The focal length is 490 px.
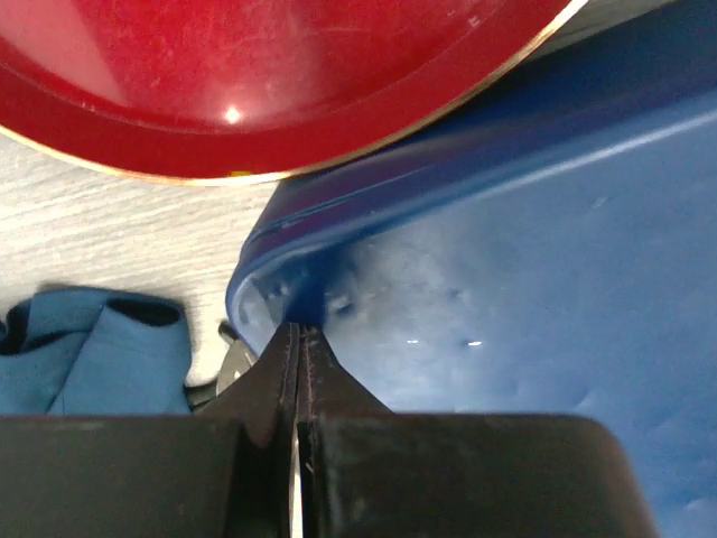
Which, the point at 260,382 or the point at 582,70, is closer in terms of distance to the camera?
the point at 260,382

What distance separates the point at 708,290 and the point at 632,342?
0.86 inches

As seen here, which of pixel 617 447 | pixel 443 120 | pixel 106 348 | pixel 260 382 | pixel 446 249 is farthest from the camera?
pixel 106 348

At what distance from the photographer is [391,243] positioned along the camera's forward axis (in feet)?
0.409

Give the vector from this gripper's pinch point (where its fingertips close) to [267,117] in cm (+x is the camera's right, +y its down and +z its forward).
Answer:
(-1.4, -7.5, 2.7)

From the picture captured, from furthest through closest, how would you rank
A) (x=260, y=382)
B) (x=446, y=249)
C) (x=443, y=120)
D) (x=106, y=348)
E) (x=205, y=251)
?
(x=106, y=348) → (x=205, y=251) → (x=443, y=120) → (x=446, y=249) → (x=260, y=382)

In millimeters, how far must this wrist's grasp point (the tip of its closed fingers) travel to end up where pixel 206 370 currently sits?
145

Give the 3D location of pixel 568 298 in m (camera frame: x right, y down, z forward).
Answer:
(0.054, 0.008, 0.131)

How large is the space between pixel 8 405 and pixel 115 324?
0.092 m

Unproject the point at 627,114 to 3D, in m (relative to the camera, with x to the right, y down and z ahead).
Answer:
(0.055, -0.032, 0.106)

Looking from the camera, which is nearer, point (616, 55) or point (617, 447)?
point (617, 447)

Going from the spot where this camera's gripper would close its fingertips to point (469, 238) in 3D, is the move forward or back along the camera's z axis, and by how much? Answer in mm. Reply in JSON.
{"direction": "back", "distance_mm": 26}

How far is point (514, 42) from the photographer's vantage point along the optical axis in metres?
0.134

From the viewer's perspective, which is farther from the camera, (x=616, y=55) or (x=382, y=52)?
(x=382, y=52)

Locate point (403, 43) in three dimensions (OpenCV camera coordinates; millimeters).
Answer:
(14, -71, 156)

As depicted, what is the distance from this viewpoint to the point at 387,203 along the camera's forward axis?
122 mm

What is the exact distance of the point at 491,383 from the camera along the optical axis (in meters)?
0.153

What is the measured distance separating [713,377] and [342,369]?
0.108 meters

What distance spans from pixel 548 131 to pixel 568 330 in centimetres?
5.5

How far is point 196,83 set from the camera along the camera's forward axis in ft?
0.561

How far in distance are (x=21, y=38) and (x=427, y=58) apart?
5.86 inches

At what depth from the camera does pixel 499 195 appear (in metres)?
0.115

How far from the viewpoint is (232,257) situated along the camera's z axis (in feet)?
0.723

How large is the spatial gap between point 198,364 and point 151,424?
0.825 feet

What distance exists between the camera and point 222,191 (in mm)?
200

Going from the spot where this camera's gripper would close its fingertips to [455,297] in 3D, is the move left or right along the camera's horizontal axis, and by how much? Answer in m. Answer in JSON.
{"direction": "right", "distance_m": 0.045}

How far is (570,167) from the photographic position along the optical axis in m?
0.110
